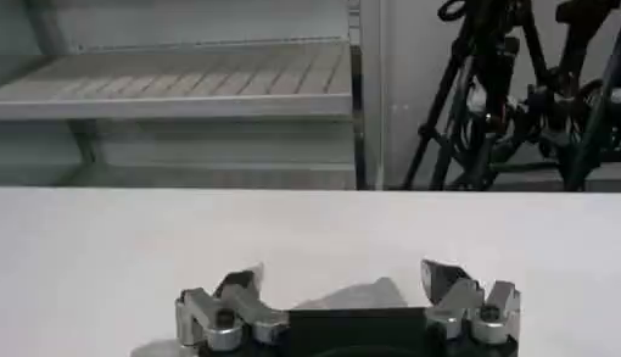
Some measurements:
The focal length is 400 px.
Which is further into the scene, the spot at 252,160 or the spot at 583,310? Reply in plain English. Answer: I'd go with the spot at 252,160.
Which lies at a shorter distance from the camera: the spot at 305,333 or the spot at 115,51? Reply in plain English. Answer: The nearer one is the spot at 305,333.
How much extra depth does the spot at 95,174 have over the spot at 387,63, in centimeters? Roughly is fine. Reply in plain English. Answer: Just about 23 centimeters.
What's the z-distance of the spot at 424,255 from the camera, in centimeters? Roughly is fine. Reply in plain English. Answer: Depth: 30 centimeters.
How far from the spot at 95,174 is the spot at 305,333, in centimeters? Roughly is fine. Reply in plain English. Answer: That's roughly 141 centimeters.
